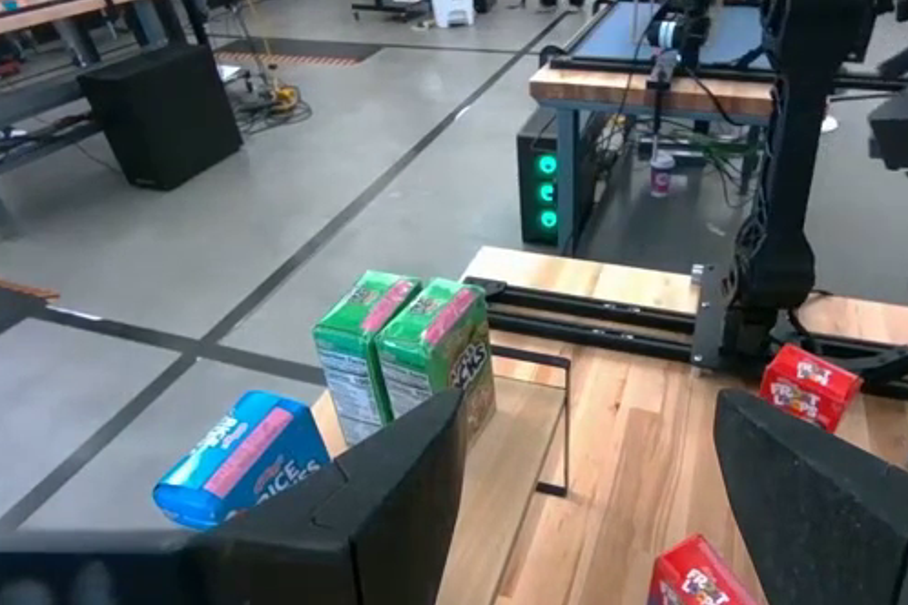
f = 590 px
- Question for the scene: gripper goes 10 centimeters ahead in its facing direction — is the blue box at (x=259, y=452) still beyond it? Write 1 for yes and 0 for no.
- 1
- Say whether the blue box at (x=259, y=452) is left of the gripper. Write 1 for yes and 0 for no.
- 1
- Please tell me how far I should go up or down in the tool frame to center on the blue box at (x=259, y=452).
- down 11.1 centimeters
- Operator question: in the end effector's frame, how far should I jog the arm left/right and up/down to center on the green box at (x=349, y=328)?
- left 13.4 centimeters and down 7.9 centimeters
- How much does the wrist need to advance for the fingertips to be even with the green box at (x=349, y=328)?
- 24.8 centimeters
